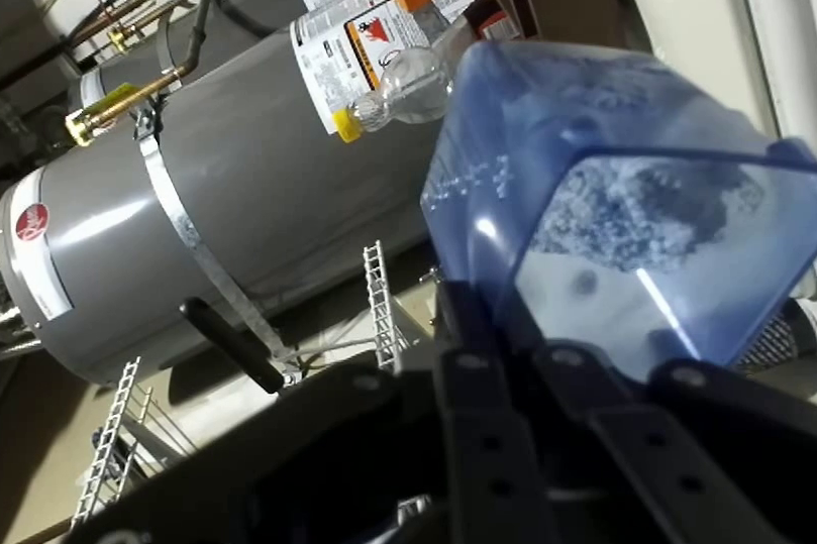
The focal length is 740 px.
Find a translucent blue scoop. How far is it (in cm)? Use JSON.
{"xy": [681, 256], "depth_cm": 16.4}
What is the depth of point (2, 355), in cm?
154.3
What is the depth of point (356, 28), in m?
1.193
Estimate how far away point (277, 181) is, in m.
1.246
